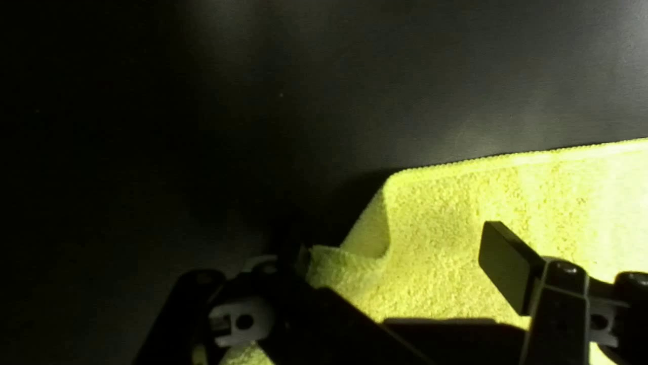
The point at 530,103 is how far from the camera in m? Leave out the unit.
0.178

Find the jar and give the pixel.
Can't see any jar.

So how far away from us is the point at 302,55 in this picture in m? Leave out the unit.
0.152

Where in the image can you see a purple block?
No purple block visible.

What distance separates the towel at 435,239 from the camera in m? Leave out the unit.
0.177

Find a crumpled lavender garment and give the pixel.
No crumpled lavender garment visible.

